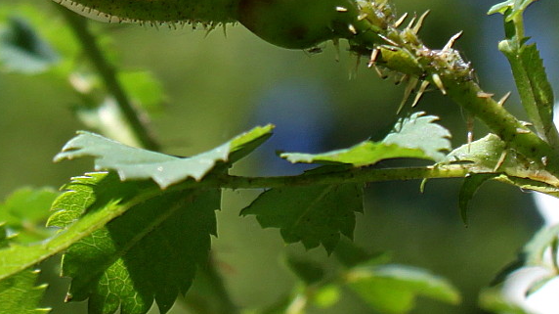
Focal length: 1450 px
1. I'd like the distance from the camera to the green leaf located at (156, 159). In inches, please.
Roughly 3.2 inches from the viewpoint.
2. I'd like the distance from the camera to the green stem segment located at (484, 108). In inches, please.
Roughly 3.4 inches from the viewpoint.
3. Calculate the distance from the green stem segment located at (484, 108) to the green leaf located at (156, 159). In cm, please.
It's about 1.9 centimeters.
